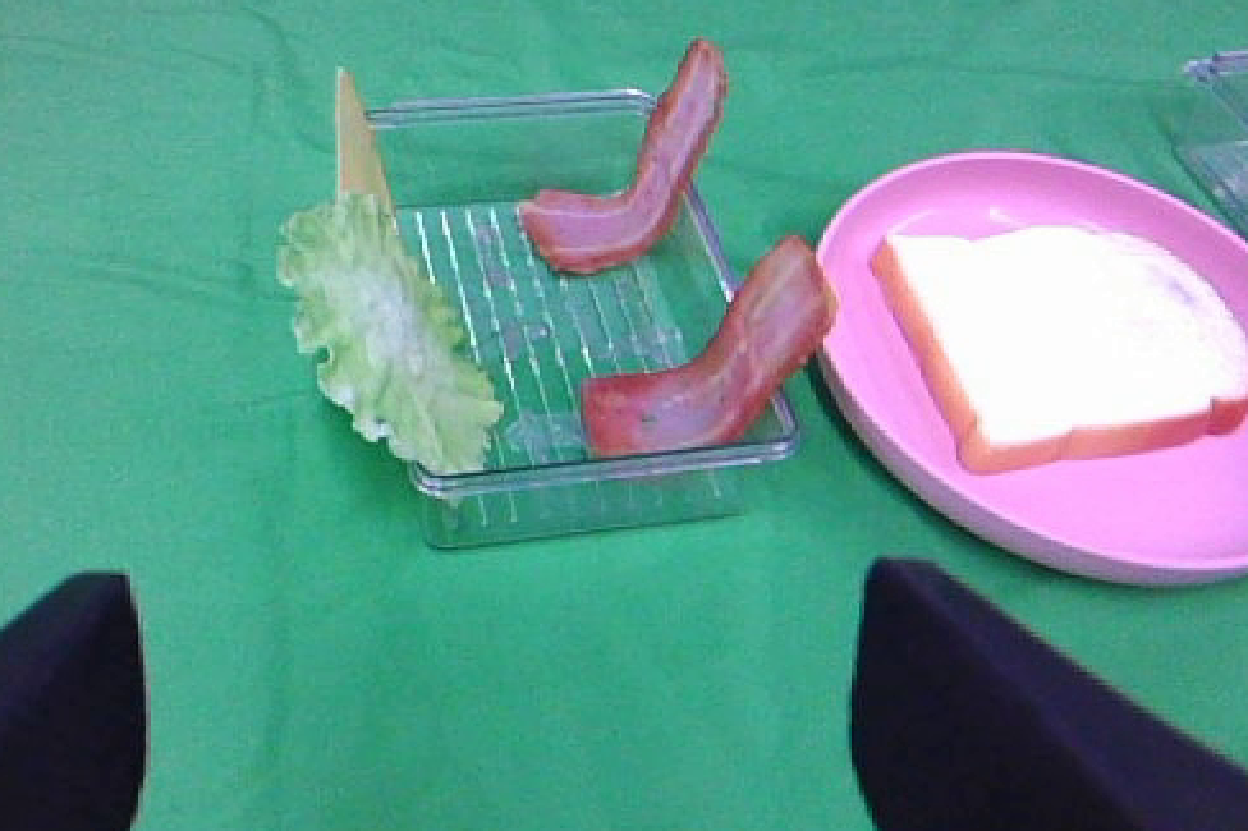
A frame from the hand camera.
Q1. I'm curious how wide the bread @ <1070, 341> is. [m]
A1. approx. 0.129 metres

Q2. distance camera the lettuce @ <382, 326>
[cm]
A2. approx. 42.5 centimetres

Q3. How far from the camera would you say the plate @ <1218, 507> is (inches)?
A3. approx. 18.7 inches

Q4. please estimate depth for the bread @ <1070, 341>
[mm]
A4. approx. 495 millimetres

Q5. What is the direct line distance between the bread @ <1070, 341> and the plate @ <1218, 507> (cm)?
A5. approx. 7.9 centimetres

